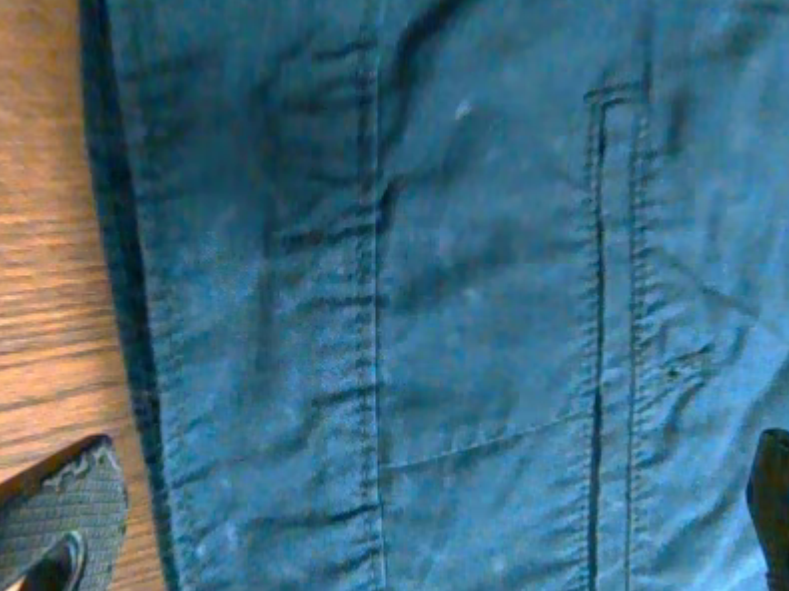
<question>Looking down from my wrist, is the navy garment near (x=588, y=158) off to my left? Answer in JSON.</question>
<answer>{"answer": false}</answer>
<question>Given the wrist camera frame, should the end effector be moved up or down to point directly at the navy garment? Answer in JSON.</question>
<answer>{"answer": "up"}</answer>
